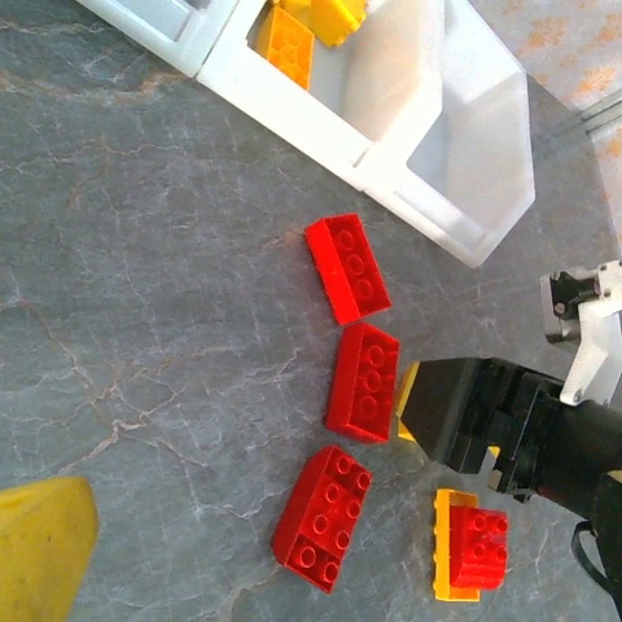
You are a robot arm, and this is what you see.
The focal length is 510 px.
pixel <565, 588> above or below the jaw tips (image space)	below
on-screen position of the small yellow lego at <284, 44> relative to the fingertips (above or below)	above
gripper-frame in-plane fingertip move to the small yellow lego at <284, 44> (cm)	left: 3.7; up: 8.5
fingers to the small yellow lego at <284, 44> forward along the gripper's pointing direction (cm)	28.7
